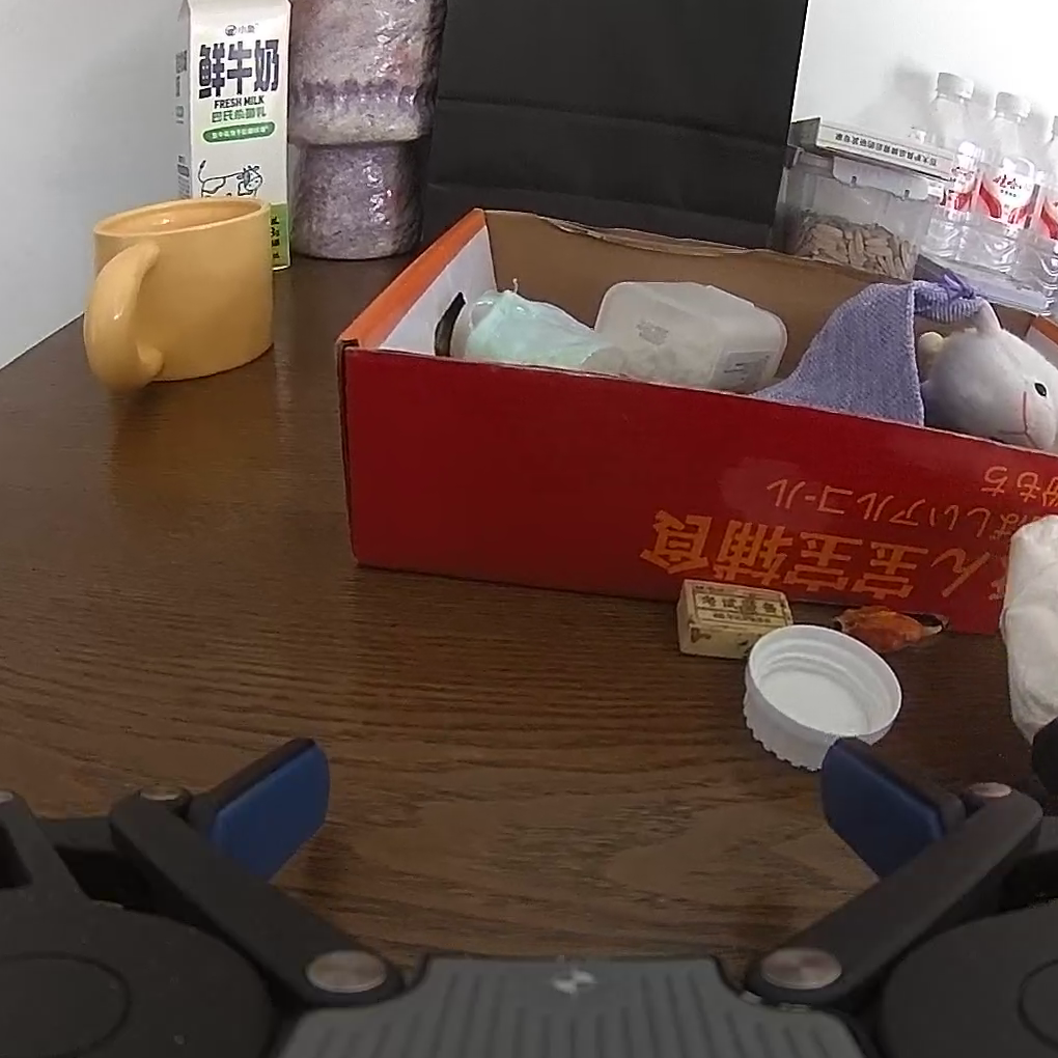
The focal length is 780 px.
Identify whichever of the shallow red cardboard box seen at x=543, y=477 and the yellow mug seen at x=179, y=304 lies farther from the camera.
yellow mug
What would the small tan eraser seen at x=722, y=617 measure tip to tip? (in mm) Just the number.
31
